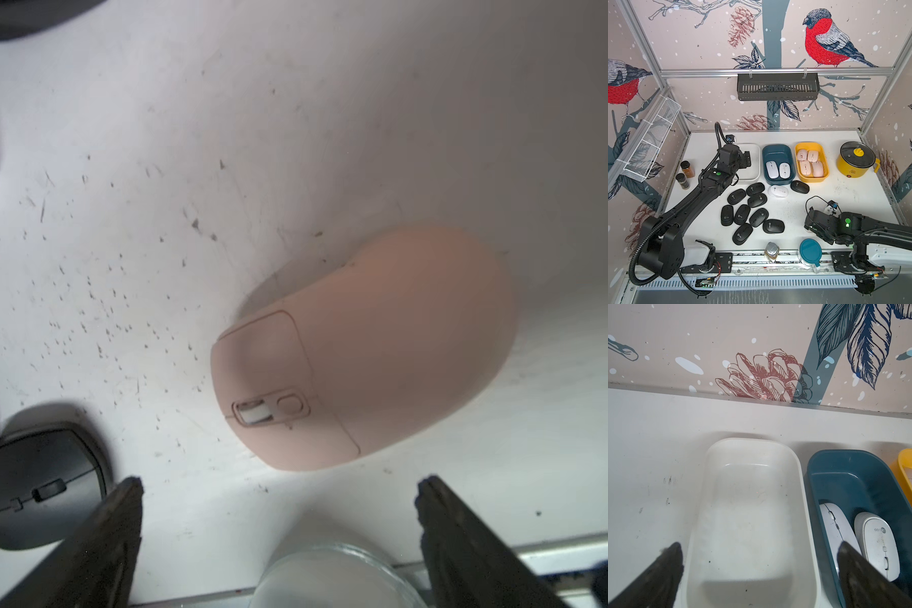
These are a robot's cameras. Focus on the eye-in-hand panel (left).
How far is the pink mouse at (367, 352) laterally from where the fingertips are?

Right: 0.025 metres.

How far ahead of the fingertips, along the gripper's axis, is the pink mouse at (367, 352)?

Approx. 0.022 metres.

